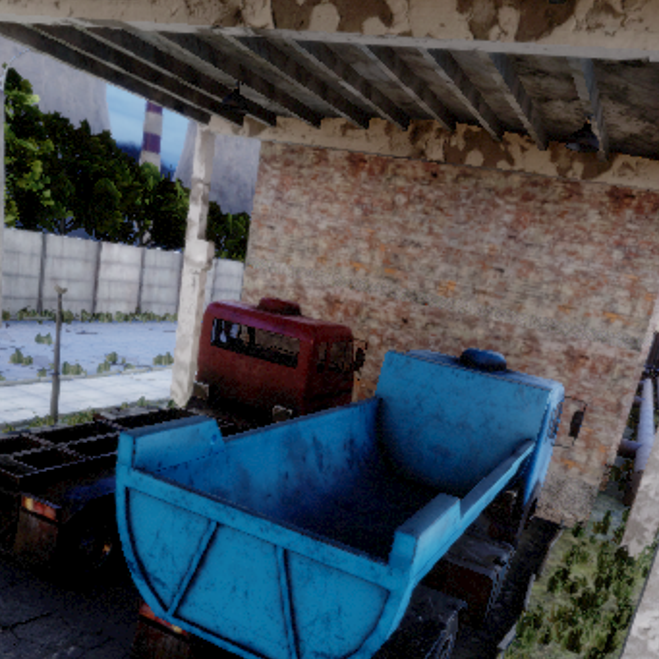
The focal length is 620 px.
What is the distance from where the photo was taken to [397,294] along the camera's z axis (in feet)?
52.7

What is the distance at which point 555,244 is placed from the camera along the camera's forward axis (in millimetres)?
14257

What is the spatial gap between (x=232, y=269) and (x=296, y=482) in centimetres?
3480

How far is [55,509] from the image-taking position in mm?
7745

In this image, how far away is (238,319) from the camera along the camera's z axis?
44.8 ft

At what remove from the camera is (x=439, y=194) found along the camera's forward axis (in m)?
15.5

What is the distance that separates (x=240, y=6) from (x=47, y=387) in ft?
43.9

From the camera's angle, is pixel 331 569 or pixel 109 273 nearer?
pixel 331 569

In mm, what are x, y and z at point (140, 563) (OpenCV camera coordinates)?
(-1717, 2149, 5485)

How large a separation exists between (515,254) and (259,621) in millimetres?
11714

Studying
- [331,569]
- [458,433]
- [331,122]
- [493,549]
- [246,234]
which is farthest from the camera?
[246,234]

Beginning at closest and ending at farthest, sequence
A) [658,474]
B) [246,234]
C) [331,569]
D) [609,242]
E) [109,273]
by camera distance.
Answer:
[331,569] → [658,474] → [609,242] → [109,273] → [246,234]

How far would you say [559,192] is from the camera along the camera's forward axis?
14.2 m

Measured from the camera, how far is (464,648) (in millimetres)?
8266

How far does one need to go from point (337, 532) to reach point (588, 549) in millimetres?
8019

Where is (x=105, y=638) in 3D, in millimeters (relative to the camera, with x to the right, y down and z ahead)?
(-2819, 3909, 7440)

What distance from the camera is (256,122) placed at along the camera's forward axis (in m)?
17.0

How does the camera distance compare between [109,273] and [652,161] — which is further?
[109,273]

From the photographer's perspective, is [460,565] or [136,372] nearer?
[460,565]

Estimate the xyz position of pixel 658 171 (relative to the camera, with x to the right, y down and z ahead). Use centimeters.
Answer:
(659, -305, 1264)

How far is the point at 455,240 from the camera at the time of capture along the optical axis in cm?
1536

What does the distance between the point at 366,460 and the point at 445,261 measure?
23.6 ft

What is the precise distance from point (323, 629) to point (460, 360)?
703cm
